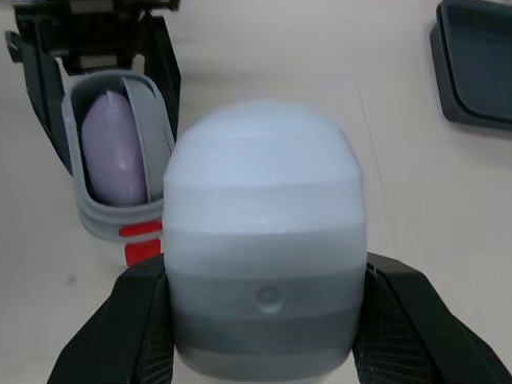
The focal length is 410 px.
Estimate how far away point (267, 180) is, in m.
0.077
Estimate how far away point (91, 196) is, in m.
0.164
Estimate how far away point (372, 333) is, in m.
0.080
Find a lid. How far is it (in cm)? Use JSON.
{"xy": [266, 180], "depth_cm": 7.7}
